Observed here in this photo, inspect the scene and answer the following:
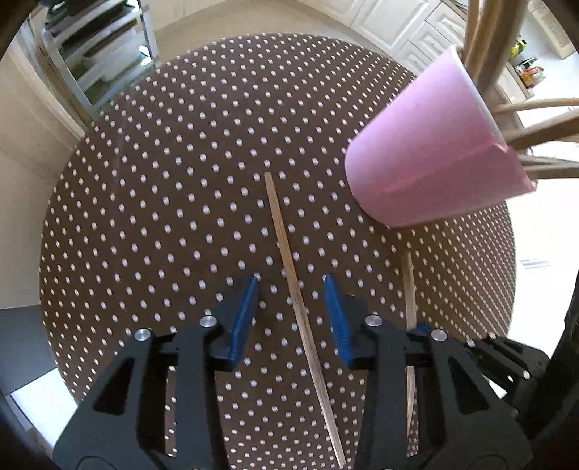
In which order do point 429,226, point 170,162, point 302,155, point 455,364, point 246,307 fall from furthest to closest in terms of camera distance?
point 429,226
point 302,155
point 170,162
point 246,307
point 455,364

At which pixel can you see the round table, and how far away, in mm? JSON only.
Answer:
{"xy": [152, 188], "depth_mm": 110}

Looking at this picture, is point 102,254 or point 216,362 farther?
point 102,254

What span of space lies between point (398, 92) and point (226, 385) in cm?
27.9

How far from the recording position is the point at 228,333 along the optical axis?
0.239ft

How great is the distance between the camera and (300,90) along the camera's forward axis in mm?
146

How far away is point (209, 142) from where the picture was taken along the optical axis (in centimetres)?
12.3

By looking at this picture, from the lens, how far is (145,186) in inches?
4.28

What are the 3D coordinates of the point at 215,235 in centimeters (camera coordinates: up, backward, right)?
(-0.7, -11.5, -4.1)

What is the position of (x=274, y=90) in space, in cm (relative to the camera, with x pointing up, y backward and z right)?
(9.5, -14.0, -1.2)

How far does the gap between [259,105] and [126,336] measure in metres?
0.17

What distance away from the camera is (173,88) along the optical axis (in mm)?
123

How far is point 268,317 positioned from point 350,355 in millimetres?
62

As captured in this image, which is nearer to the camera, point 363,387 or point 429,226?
point 363,387

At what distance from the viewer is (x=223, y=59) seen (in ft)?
0.45

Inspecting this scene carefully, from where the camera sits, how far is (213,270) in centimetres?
11.2

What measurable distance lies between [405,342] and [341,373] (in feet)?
0.26

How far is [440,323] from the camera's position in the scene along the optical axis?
5.77 inches
